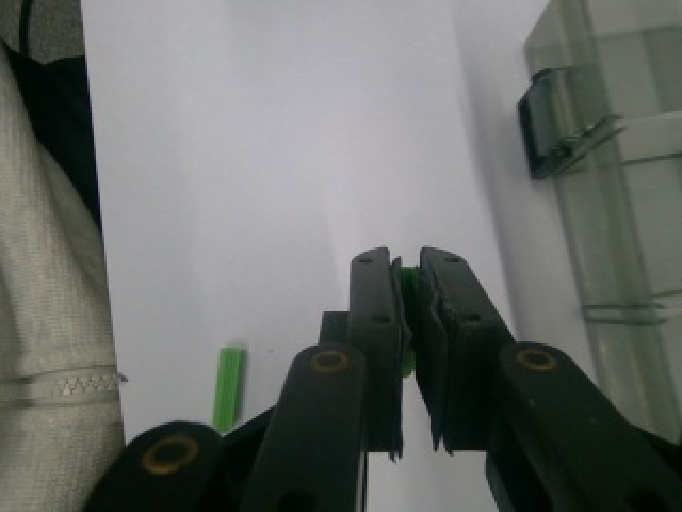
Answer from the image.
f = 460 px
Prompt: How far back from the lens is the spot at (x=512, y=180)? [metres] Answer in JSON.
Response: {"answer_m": 0.155}

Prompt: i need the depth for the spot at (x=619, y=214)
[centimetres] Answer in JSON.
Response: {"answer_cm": 11.3}

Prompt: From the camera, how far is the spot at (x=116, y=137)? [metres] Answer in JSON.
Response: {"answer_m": 0.160}

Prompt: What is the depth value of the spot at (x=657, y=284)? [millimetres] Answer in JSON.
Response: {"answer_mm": 149}

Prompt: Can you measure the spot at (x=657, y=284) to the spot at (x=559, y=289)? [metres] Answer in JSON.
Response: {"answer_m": 0.033}

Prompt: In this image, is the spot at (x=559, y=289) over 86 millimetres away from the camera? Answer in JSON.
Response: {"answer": true}

